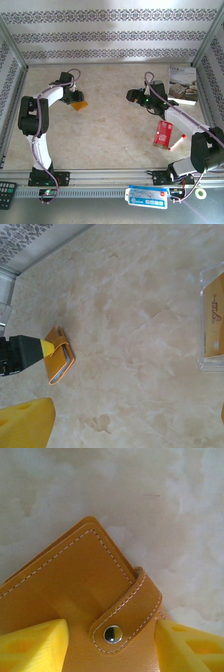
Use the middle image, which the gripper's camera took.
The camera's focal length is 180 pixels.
(1) Tell me the gap between the fingertips and the gold card at 218,317. (Unit: cm) Just the number.
Solution: 14
